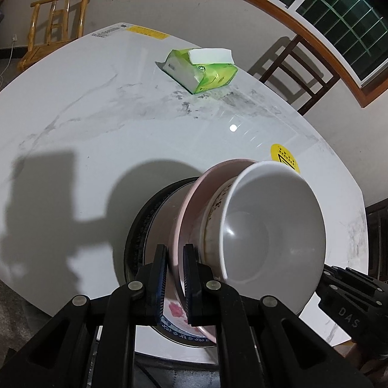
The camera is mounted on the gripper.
[request] So how far away from us is the table near (64, 126) in this picture?
Options: 19.6 centimeters | 37.8 centimeters | 10.2 centimeters
[reply] 19.6 centimeters
[request] How far away from the viewer does the spot at pixel (132, 210) sit?
Options: 10.5 centimeters | 19.7 centimeters | 36.9 centimeters
[reply] 19.7 centimeters
[request] Say which is nearer to the lens: the patterned bowl near (215, 206) or the pink plate near (202, 191).
Options: the patterned bowl | the pink plate
[reply] the patterned bowl
[request] How far is the spot at pixel (188, 147) from me, looking through this camera?
Options: 26.2 centimeters | 45.9 centimeters
[reply] 26.2 centimeters
[request] Tell me the distance from the viewpoint to the spot at pixel (321, 217).
Options: 8.8 centimeters | 13.7 centimeters
[reply] 13.7 centimeters
